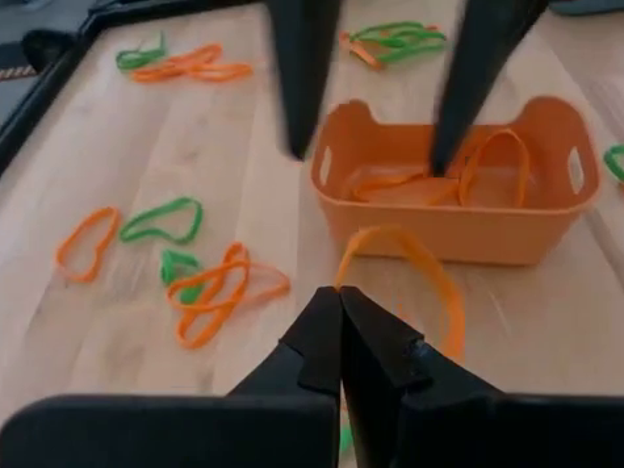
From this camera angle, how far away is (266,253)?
11.68 inches

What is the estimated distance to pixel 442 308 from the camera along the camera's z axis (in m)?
0.250

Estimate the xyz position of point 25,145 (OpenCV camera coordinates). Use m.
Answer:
(-0.303, -0.094, 0.439)

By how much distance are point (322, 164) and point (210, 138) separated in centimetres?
15.8

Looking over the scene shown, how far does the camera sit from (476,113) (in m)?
0.111

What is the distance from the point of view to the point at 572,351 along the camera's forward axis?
0.731 feet

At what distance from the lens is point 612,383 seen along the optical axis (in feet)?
0.690

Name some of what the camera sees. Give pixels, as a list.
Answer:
- orange band (410,272)
- orange basket (453,176)

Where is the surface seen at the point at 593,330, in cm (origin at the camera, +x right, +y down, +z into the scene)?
(15.0, 5.2, 22.8)

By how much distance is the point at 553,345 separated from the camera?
227 mm

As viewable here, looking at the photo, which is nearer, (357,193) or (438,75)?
(357,193)

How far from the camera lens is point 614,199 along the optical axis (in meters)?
0.282

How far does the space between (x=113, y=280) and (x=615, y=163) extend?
1.156ft

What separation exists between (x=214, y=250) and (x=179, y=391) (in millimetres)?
101

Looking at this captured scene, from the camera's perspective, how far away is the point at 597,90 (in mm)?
354

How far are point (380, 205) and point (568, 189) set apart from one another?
11.7 centimetres

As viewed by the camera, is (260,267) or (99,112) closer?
(260,267)

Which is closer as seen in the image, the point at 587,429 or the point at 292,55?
the point at 587,429
